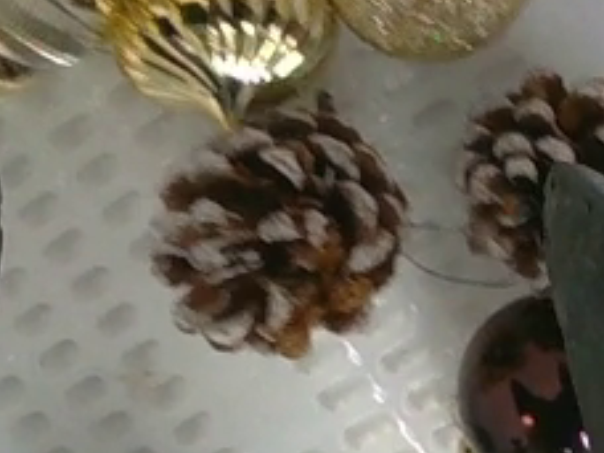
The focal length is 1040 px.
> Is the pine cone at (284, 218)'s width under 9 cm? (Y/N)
Y
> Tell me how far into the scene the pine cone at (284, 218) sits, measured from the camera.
approx. 170 mm
